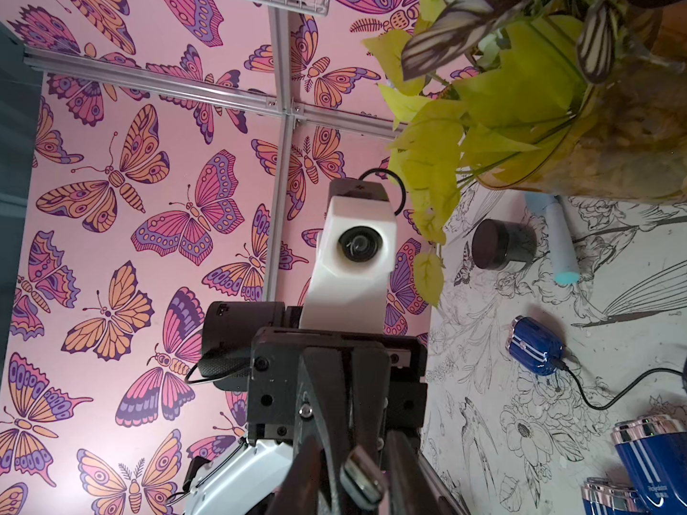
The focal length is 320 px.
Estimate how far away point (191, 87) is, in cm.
74.5
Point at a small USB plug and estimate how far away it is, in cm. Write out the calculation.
Pixel: (362, 478)
Edge pixels: (346, 493), (378, 468)
Span in the image = √((378 - 346)² + (493 - 468)²) = 41 px
Physical span ≈ 1.3 cm
Distance = focal length · physical span / span in the image = 320 · 1.3 / 41 = 10.1 cm
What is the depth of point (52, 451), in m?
0.726
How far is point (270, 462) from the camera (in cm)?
30.8
